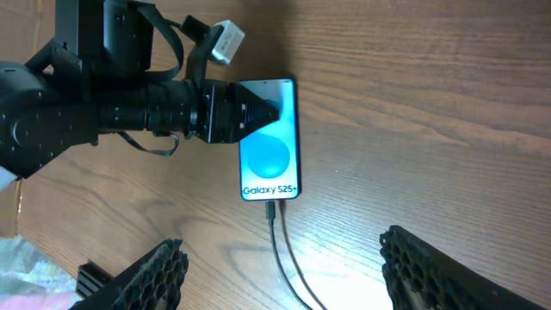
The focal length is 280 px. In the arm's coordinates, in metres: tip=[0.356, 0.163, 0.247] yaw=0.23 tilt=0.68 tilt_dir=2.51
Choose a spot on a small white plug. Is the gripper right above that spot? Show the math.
Small white plug: pixel (225, 40)
Spot straight below the gripper: (378, 198)
Error right in the image ~ -0.134 m
Error up in the image ~ 0.169 m
Image right, in the arm's axes = (cos(yaw), sin(yaw)) = (cos(0.23), sin(0.23)) = (0.974, 0.228)
Image up, in the arm's axes = (-sin(yaw), cos(yaw)) = (-0.228, 0.974)
Move = error right * image right + error up * image up = -0.134 * (0.974, 0.228) + 0.169 * (-0.228, 0.974) = (-0.169, 0.134) m
Target = tip + move = (0.356, 0.163) + (-0.169, 0.134) = (0.187, 0.297) m
Length of the move = sqrt((-0.169)**2 + 0.134**2) = 0.216 m
Lined up (within 0.02 m)? 0.216 >= 0.02, so no
